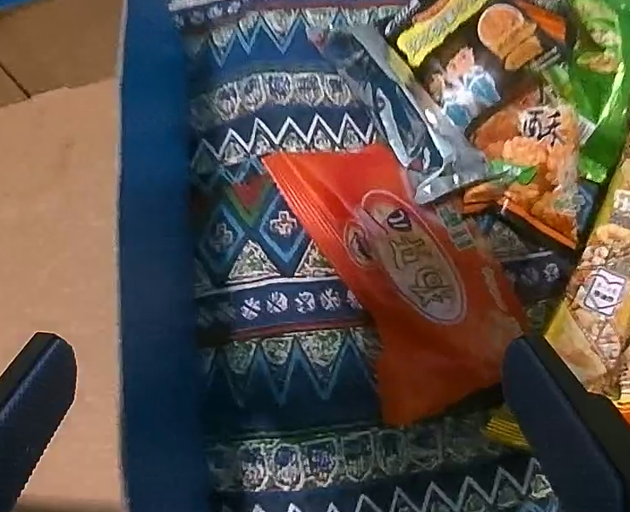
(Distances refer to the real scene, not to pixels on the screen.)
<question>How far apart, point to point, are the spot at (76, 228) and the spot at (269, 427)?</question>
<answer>16.6 cm.</answer>
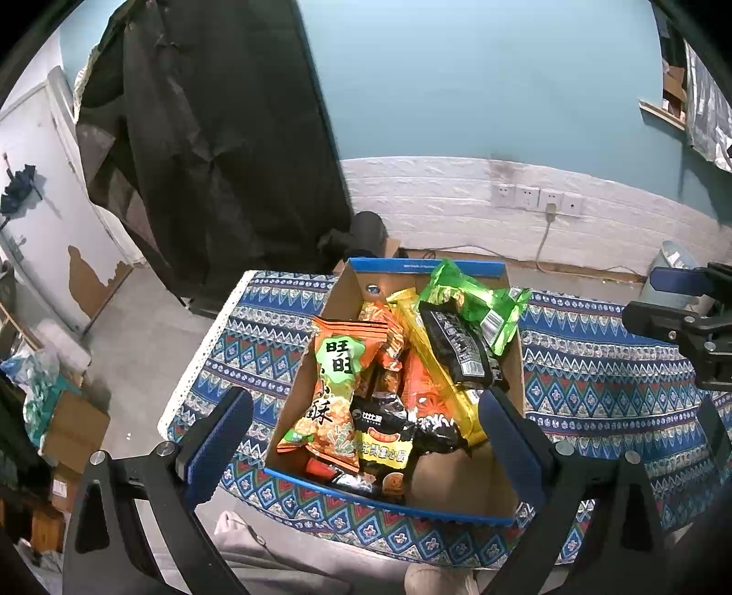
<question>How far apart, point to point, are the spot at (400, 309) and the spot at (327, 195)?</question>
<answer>61.6 cm.</answer>
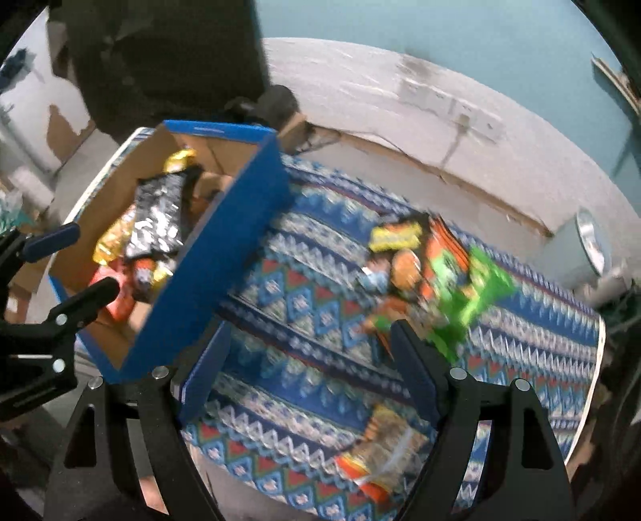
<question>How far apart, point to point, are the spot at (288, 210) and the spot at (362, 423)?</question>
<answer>27.6 cm.</answer>
